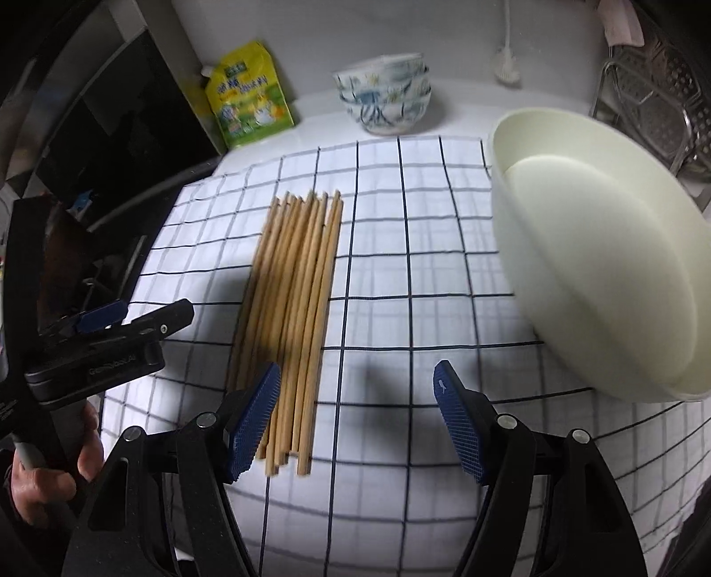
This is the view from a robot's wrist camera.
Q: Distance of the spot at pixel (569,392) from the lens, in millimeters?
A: Around 143 mm.
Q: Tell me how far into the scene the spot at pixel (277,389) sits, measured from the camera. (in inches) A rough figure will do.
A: Around 4 in.
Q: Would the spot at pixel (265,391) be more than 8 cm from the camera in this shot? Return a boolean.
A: True
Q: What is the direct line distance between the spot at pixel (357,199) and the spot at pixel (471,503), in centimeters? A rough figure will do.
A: Around 27 cm.
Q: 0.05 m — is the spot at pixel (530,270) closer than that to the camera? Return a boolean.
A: False
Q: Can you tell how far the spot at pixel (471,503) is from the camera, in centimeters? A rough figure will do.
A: Around 13 cm.
